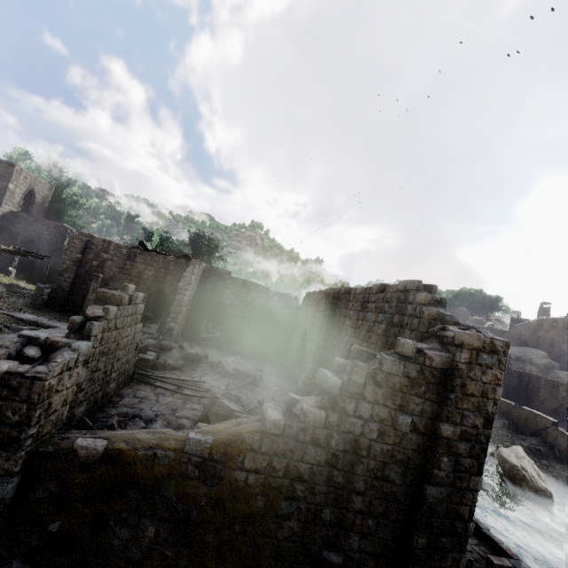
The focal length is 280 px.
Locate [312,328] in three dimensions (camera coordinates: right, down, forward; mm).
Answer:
(1980, 3077, 19500)

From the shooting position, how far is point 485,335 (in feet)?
22.6

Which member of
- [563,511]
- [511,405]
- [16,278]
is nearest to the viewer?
[563,511]

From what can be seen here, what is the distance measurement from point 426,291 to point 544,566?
2013cm

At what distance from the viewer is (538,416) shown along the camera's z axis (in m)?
31.0

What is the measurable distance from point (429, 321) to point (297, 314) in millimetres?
16841

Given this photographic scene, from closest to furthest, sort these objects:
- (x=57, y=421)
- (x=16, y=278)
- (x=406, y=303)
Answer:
1. (x=57, y=421)
2. (x=406, y=303)
3. (x=16, y=278)

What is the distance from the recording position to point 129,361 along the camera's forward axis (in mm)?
11477

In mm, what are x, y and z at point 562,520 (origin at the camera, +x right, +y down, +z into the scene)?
(20941, 17801, 21375)

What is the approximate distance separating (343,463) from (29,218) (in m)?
37.1

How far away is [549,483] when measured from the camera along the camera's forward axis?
24.2 m

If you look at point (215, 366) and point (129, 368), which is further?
point (215, 366)

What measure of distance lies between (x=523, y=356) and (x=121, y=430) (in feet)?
267

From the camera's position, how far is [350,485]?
259 inches

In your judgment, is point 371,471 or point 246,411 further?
point 246,411

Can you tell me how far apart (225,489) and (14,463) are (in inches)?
154

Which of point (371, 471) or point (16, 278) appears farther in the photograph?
point (16, 278)

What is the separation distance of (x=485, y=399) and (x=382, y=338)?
413 centimetres

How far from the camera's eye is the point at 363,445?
21.8ft

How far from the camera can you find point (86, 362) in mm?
7656

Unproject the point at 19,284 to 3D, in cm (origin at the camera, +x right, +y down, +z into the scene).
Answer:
(-2409, 4, 2583)

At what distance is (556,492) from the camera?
2400cm

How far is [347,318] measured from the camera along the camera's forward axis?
14414 mm
